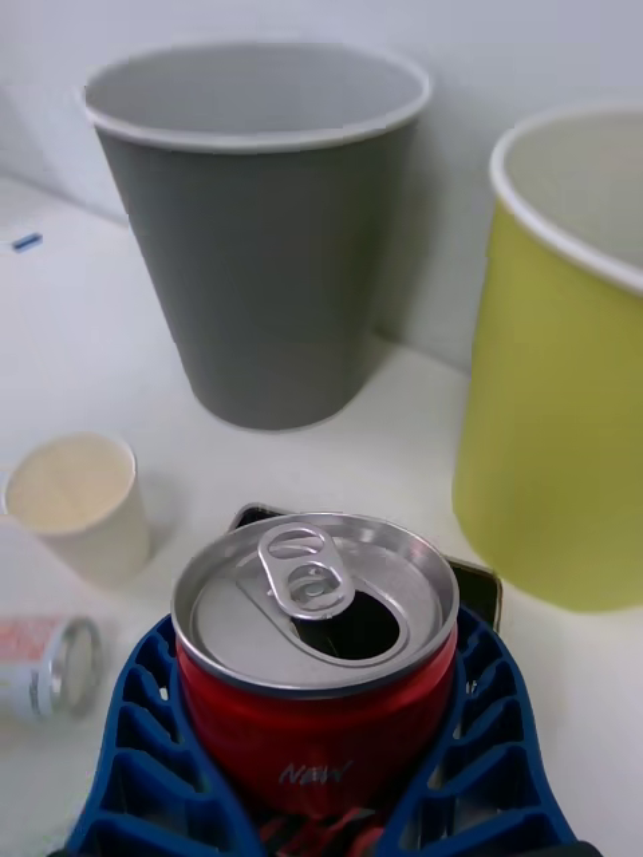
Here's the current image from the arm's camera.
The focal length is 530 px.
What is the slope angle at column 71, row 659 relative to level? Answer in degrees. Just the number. 83
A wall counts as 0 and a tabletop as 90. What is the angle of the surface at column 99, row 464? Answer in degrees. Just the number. 26
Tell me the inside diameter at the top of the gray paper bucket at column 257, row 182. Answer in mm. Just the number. 191
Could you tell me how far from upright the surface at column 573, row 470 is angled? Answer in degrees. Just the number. 7
